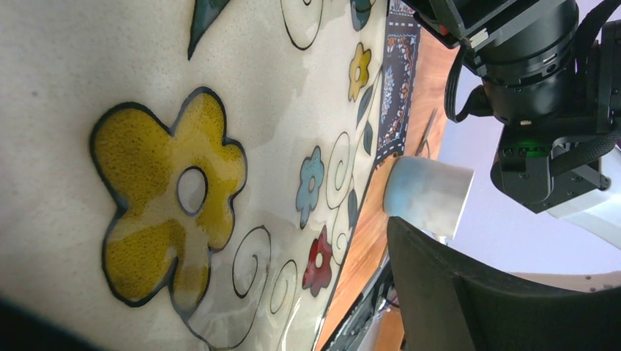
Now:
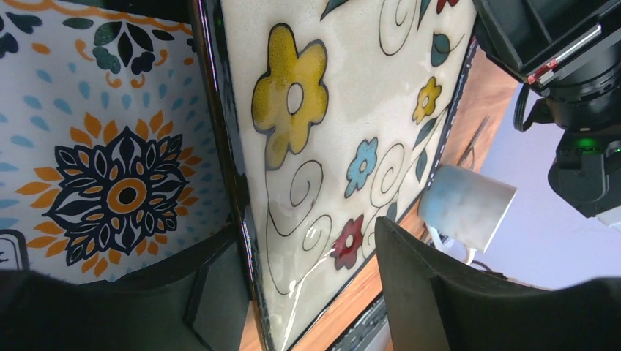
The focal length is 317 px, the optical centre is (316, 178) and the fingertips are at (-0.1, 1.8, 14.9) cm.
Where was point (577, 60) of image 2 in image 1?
[517, 19]
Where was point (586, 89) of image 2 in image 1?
[527, 68]
